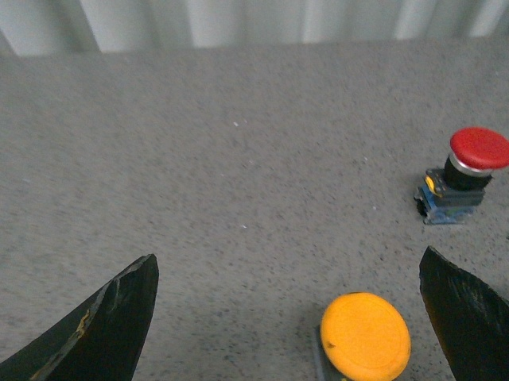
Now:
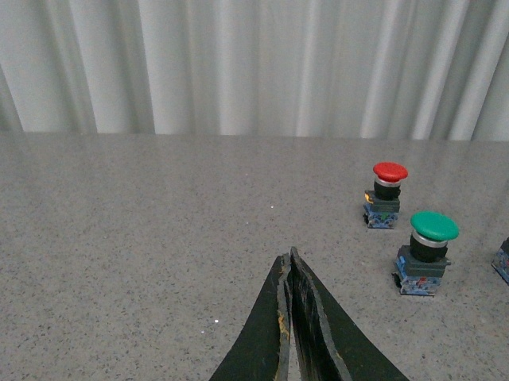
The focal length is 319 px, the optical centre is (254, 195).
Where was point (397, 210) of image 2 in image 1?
[476, 203]
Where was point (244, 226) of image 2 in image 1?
[239, 235]
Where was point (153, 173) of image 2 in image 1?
[101, 133]
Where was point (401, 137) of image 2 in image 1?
[451, 35]
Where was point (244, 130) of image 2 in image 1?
[228, 39]
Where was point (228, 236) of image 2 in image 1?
[216, 259]
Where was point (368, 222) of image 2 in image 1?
[425, 215]
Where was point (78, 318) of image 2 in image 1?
out of view
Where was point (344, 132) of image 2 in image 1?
[371, 33]
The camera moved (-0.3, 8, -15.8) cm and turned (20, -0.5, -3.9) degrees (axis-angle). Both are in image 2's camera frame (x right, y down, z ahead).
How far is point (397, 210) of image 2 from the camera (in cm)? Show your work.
Same point in image 1: (476, 203)
Lens distortion: small
With the camera's turn undone = (476, 203) rotated by (-20, 0.5, 3.9) degrees = (494, 338)
Disparity in y = 338 - 210 = 128 px
Pixels from centre = 338 - 195 = 143 px
Depth = (focal length · move down - pixels from centre · move ahead) / disparity = (319 · 8 - 143 · (-15.8)) / 128 = (2552 - (-2259.4)) / 128 = 4811.4 / 128 = 37.6 cm
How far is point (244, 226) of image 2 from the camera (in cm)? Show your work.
Same point in image 1: (239, 235)
Lens distortion: small
With the camera's turn undone = (239, 235) rotated by (-20, 0.5, 3.9) degrees = (233, 357)
Disparity in y = 357 - 226 = 131 px
Pixels from centre = 357 - 195 = 162 px
Depth = (focal length · move down - pixels from centre · move ahead) / disparity = (319 · 8 - 162 · (-15.8)) / 131 = (2552 - (-2559.6)) / 131 = 5111.6 / 131 = 39.0 cm
